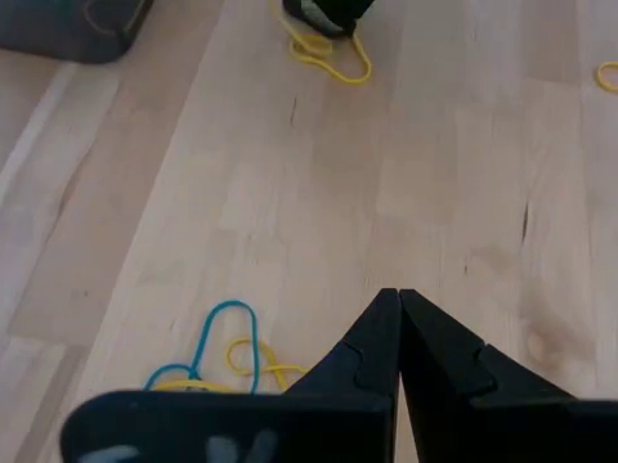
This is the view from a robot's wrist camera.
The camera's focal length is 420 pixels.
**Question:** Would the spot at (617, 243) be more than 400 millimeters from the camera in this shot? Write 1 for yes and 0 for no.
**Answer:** 0

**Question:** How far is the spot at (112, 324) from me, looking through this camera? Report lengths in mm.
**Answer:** 238 millimeters.

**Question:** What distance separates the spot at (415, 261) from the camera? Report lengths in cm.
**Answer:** 24.8 centimeters.

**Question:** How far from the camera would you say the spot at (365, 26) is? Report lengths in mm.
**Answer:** 321 millimeters.

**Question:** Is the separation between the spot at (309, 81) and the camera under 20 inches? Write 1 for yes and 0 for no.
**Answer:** 1

